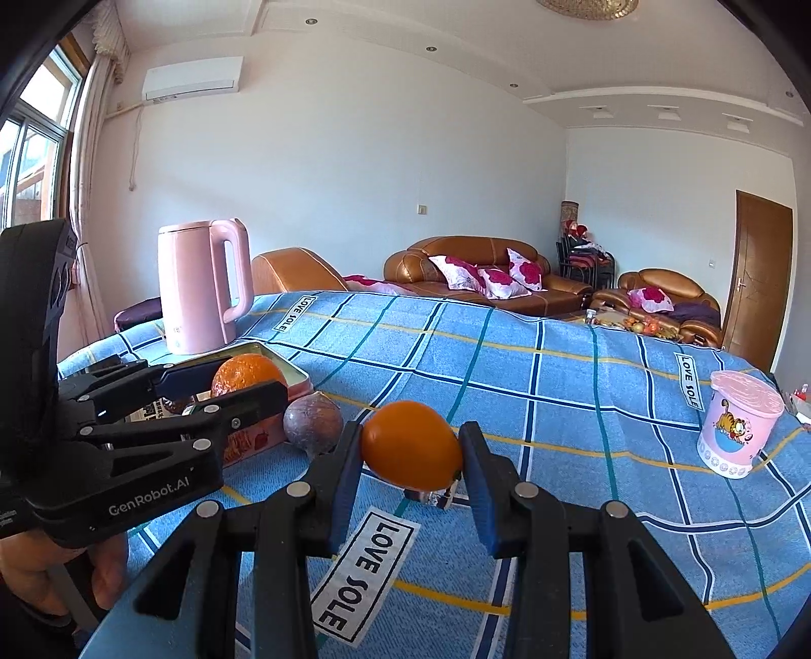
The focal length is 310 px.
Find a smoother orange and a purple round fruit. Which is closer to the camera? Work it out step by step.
Smoother orange: pixel (411, 442), depth ≈ 10.4 cm
Purple round fruit: pixel (313, 422), depth ≈ 22.6 cm
Comparison: 10.4 < 22.6
Closer to the camera: smoother orange
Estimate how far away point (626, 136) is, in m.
2.65
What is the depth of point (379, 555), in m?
0.16
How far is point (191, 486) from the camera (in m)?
0.08
